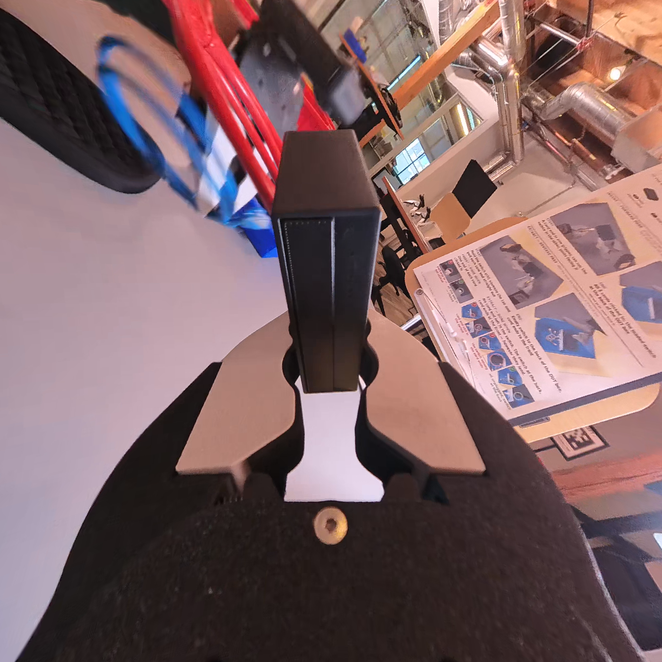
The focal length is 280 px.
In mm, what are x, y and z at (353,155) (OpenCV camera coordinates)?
(6, -50, 80)

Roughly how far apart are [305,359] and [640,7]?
4.61 meters

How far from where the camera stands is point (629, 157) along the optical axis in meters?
2.54

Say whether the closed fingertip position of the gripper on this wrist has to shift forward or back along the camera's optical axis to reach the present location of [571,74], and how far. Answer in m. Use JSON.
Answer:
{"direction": "forward", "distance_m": 3.513}

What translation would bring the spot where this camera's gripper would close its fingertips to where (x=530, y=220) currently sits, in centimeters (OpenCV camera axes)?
(33.8, -17.8, 32.5)

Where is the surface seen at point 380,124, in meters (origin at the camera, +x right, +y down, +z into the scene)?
(0.627, -2.598, 3.497)

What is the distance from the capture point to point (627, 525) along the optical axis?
101.1cm

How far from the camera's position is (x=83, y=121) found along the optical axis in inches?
10.52

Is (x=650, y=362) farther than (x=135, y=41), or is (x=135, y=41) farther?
(x=135, y=41)

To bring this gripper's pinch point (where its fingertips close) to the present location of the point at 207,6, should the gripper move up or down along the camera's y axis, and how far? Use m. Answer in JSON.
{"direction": "up", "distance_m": 0.165}

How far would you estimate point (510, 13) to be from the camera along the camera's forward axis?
304.4cm

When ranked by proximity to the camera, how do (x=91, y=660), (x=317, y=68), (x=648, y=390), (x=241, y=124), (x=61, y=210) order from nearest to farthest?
(x=91, y=660) < (x=241, y=124) < (x=317, y=68) < (x=61, y=210) < (x=648, y=390)

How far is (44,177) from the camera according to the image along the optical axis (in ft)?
0.77

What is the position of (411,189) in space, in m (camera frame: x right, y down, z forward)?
(1.431, -2.526, 4.957)

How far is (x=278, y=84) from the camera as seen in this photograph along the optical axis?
9.46 inches

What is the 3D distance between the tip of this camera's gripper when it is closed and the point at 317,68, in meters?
0.18

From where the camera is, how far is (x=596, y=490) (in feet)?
6.18

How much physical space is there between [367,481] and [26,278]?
40.1 cm

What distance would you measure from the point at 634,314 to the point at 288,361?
52.6 cm

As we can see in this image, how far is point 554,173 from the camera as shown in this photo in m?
4.10

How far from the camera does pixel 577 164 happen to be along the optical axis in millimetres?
3547

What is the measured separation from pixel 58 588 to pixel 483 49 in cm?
550.9

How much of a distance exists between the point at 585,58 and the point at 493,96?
1177 millimetres

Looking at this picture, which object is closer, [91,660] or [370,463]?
[91,660]

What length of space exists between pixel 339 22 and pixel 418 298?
19.186 feet

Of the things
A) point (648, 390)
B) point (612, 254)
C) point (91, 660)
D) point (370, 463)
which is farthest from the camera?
point (612, 254)

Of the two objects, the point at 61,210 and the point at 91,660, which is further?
the point at 61,210
